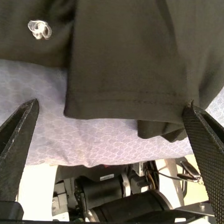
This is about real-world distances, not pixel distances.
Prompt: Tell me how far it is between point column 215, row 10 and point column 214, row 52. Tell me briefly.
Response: Best guess: 31 millimetres.

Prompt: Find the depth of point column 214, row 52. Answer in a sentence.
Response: It's roughly 164 millimetres from the lens.

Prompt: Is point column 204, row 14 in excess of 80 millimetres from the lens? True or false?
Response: true

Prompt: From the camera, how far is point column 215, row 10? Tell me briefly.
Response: Close to 151 millimetres.

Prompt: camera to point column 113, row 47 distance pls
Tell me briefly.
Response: 130 millimetres, roughly.

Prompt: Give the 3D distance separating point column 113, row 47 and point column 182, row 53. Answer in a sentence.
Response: They're about 50 millimetres apart.

